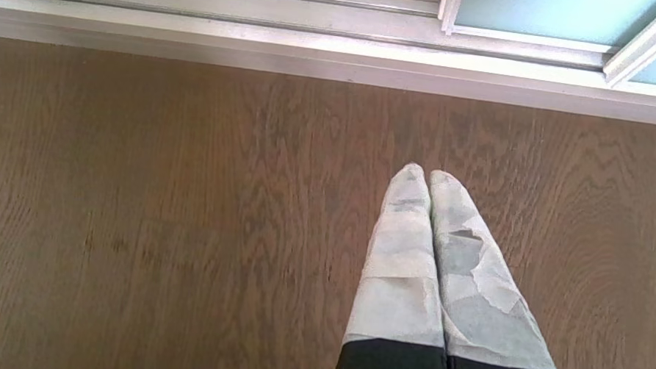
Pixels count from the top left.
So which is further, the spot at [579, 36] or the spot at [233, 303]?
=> The spot at [233, 303]
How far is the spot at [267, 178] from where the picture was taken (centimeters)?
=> 63.2 cm
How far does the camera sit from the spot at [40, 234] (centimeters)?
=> 64.5 cm
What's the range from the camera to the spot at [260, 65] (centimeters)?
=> 64.7 cm
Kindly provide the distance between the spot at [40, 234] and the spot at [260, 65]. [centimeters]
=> 35.6 cm
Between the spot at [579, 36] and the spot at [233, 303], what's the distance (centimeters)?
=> 52.5 cm
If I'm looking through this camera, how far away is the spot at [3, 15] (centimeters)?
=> 64.9 cm
